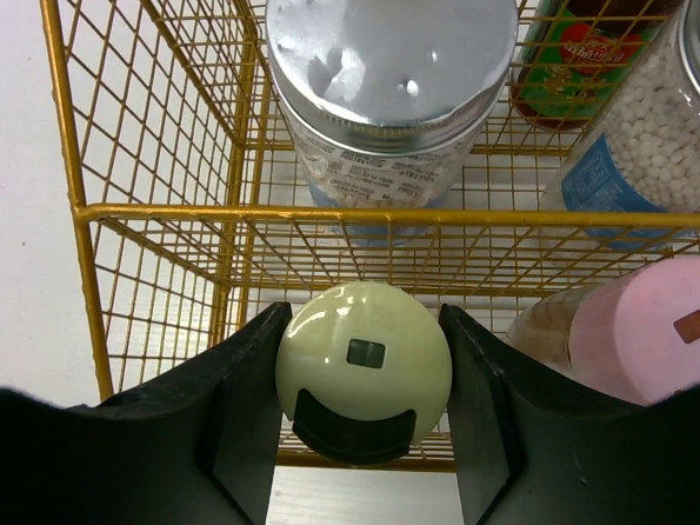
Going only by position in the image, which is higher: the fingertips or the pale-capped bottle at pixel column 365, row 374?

the fingertips

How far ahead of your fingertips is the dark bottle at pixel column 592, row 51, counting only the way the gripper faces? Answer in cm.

9.8 centimeters

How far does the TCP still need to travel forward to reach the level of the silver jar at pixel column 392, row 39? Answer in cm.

1.6 centimeters

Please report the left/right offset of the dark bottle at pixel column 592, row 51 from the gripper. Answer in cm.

9.0 centimeters right

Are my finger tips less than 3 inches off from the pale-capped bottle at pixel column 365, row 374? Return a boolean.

true

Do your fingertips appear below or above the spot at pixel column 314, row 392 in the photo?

above

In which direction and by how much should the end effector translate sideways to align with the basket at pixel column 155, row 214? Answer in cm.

5.5 centimeters left

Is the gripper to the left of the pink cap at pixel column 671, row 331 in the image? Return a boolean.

true

